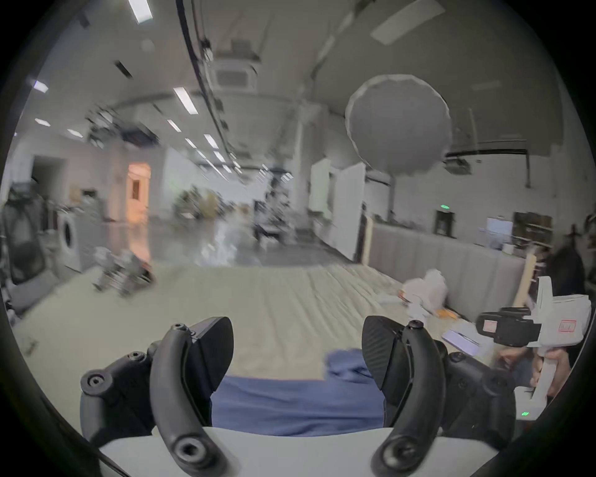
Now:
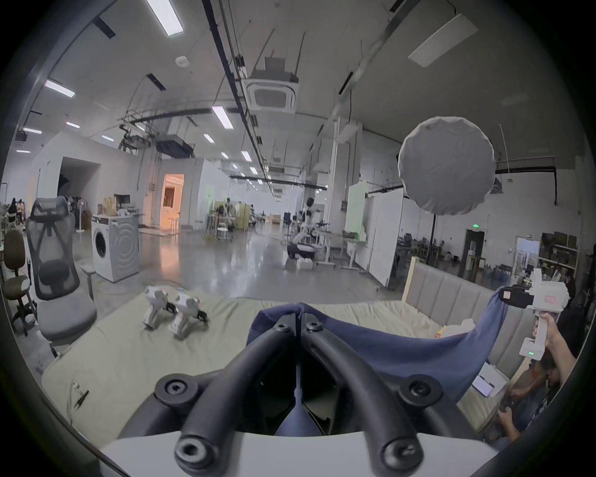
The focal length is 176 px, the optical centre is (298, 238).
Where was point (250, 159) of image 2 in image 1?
[215, 146]
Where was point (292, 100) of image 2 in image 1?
[254, 80]
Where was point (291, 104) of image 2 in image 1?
[253, 84]
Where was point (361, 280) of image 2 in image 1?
[329, 257]
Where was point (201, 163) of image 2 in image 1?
[166, 151]
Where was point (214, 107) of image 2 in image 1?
[177, 90]
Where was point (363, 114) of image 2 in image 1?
[330, 97]
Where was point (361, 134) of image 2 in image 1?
[327, 117]
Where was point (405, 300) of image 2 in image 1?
[367, 263]
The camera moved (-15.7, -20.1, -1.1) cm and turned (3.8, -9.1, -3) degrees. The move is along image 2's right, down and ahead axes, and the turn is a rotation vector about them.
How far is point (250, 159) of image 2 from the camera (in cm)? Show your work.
Same point in image 1: (215, 146)
Lens distortion: too large to triangulate
Depth ~ 725.2 cm
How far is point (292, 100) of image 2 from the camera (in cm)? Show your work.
Same point in image 1: (254, 80)
Lens distortion: too large to triangulate
Depth ~ 268.2 cm
